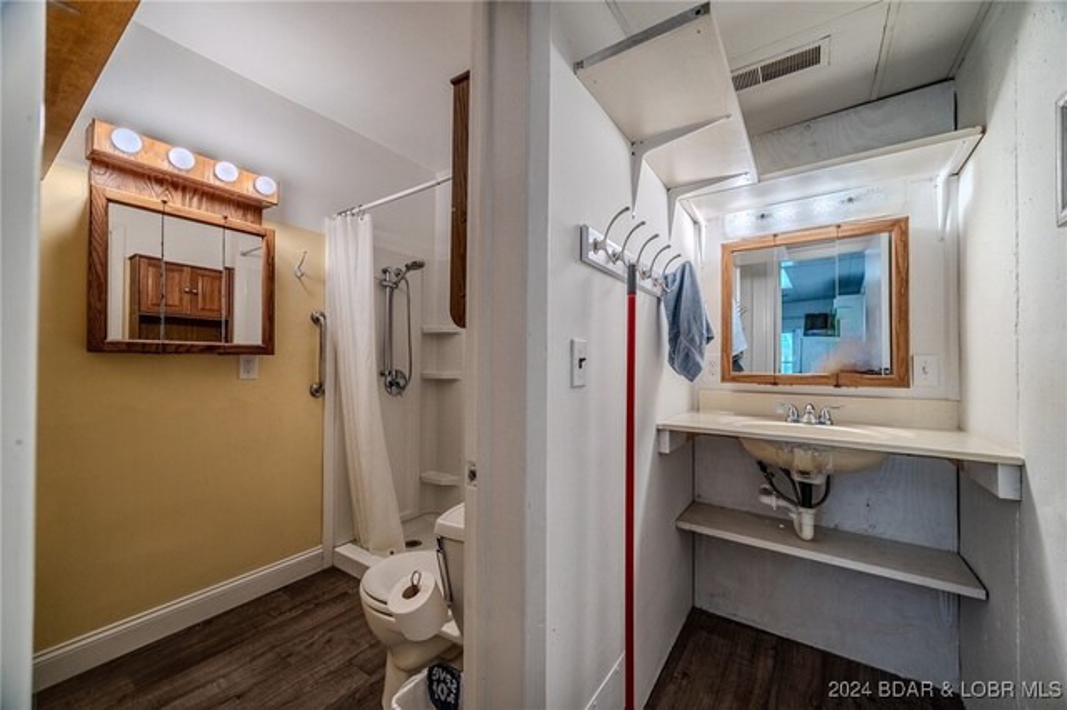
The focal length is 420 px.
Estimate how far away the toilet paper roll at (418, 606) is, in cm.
127.9
